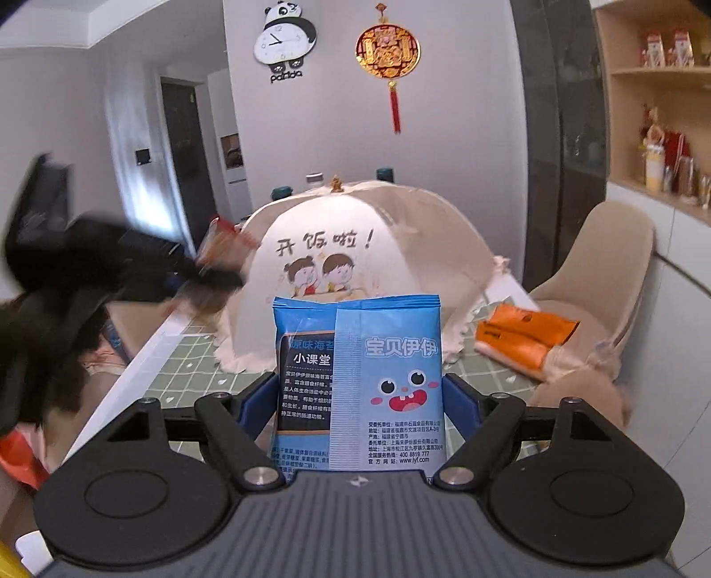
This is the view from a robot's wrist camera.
Prompt: Let me check the distance from the spot at 252,78 to the spot at 402,254. (Unit: m)
Response: 1.89

Prompt: Distance from camera: which is greater, the blue snack packet or the spot at 474,44? If it isn't there, say "missing".
Response: spot at 474,44

Prompt: Where along the depth axis is the spot at 297,172, counting from the camera, in m?
Response: 2.00

Prompt: Is there a dome food cover in this image? (Y/N)
Response: Y.

Prompt: Point to an orange packet, then give the depth in m. If it isn't there, say "missing".
Response: 526,330, 0.46 m

Prompt: Find the green checked tablecloth. Give the pixel, then the depth in m. If it isn't there, say "missing".
Response: 187,369, 0.59 m

